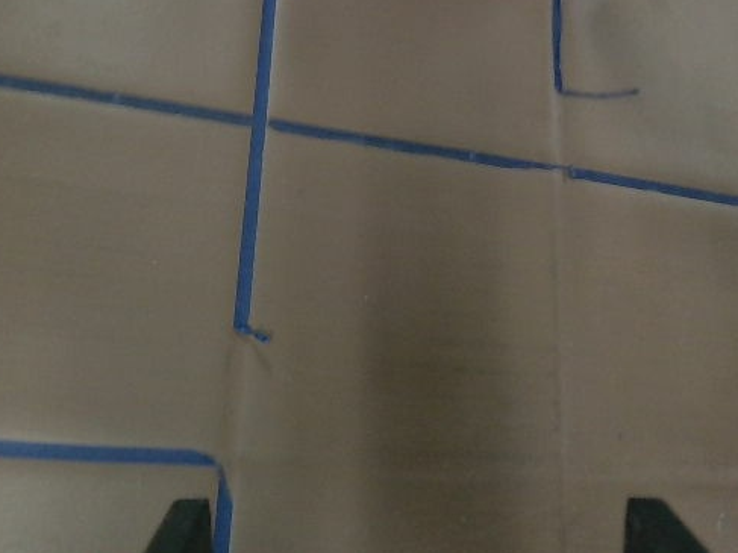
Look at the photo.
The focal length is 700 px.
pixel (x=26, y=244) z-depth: 44.7 cm
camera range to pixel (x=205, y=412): 45.2 cm
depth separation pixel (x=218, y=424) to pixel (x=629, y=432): 8.0 cm
